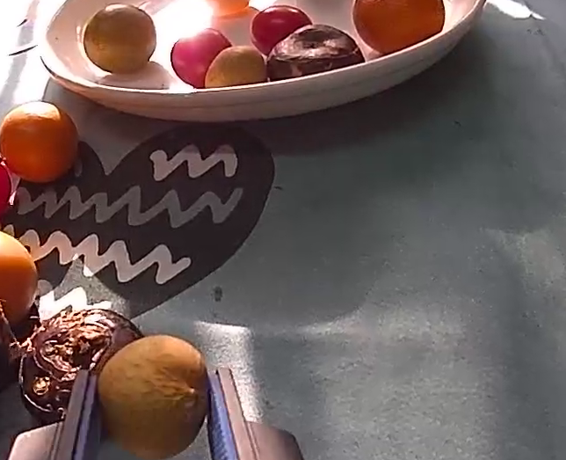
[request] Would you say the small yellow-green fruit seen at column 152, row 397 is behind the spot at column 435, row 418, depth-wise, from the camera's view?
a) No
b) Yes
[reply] a
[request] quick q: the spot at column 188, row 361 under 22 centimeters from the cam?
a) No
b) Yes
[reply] b
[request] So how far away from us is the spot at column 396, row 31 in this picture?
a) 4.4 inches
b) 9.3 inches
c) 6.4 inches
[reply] b
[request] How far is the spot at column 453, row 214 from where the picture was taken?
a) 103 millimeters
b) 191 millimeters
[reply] b
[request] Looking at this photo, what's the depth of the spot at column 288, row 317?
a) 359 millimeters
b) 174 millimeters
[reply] b
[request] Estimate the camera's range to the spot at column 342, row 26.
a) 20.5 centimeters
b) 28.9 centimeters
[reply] b
